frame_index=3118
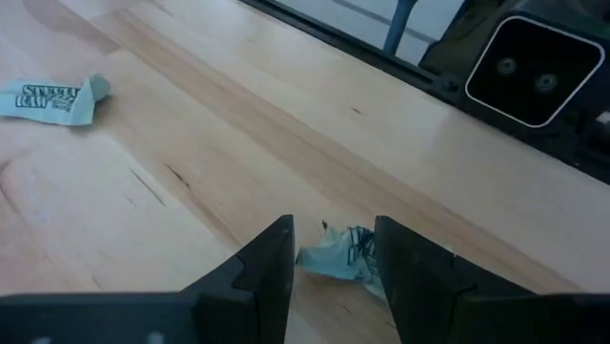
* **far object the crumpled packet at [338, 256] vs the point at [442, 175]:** The point at [442, 175].
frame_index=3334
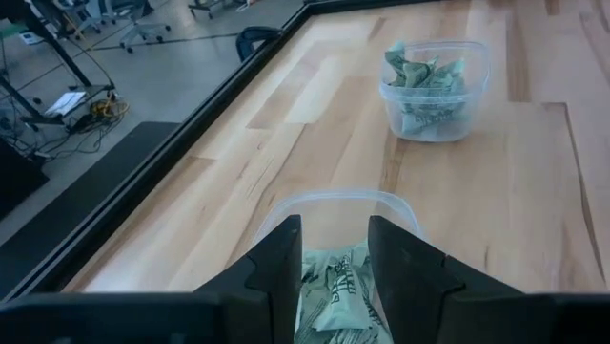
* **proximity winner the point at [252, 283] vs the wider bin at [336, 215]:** The point at [252, 283].
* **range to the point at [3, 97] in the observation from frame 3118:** 0.152 m.
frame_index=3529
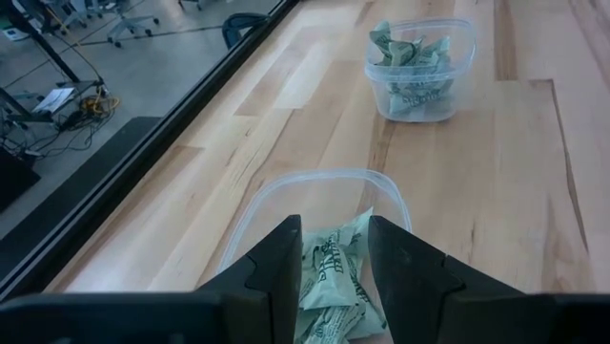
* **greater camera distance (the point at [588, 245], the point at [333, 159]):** The point at [333, 159].
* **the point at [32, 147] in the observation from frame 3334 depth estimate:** 2.276 m.
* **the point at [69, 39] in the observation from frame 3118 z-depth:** 0.194 m.
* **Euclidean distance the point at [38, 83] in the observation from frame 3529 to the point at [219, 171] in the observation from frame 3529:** 3.745 m.
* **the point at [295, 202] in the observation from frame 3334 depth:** 0.259 m.
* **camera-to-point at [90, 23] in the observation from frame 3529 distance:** 3.680 m.
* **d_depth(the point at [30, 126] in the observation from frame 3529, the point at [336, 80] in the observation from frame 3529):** 2.238 m.
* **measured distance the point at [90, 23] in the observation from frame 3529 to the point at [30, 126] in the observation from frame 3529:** 1.809 m.
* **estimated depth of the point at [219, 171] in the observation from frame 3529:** 0.291 m.
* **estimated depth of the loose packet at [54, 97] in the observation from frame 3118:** 0.152 m.
